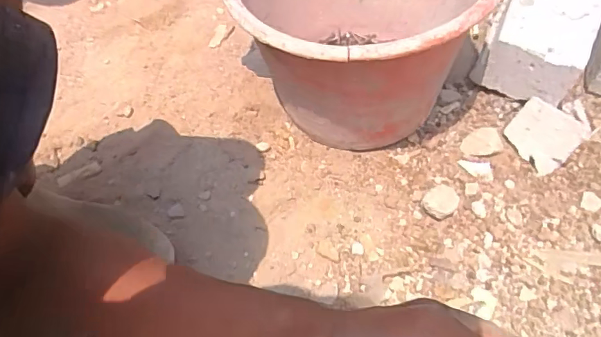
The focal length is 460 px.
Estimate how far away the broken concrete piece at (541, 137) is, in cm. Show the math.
Endpoints: (587, 122), (537, 174)
True span ≈ 8.6 cm
Span in pixels = √((587 − 537)² + (174 − 122)²) = 72 px
Depth = focal length × true span / span in pixels = 460 × 8.6 / 72 = 54.9 cm
